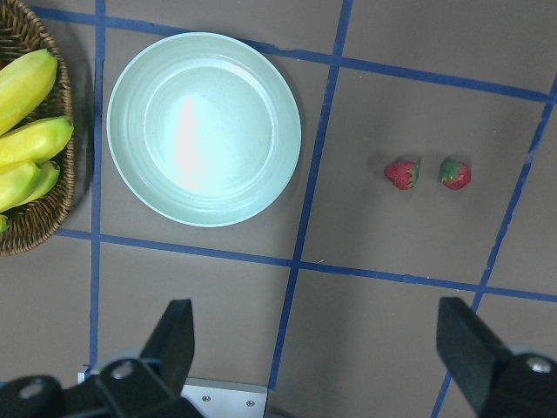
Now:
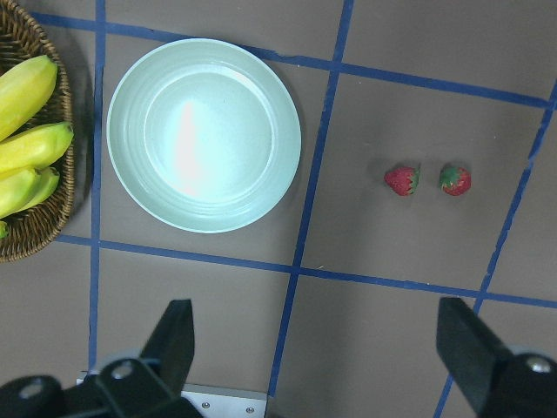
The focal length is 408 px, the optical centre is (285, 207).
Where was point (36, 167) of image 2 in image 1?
[36, 161]
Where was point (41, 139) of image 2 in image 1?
[41, 133]
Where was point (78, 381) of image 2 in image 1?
[80, 377]
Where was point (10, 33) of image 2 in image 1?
[10, 27]
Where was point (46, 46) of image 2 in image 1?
[46, 40]
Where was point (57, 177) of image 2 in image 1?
[57, 171]
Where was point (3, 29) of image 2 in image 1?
[3, 23]
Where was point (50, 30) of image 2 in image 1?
[50, 24]
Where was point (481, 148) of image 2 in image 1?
[481, 142]
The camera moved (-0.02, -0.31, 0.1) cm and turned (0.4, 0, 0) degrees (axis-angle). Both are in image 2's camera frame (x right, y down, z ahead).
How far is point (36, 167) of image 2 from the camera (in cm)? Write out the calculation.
In image 1: (36, 161)
Lens distortion: small
Without the rotation = (36, 161) rotated by (-0.4, 0, 0) degrees = (36, 164)
Disparity in y = 164 - 167 = -3 px, too small to triangulate
Depth ≈ 38.2 cm
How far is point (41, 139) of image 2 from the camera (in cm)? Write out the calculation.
In image 1: (41, 133)
Lens distortion: small
Without the rotation = (41, 133) rotated by (-0.4, 0, 0) degrees = (41, 136)
Disparity in y = 136 - 139 = -3 px, too small to triangulate
Depth ≈ 37.1 cm
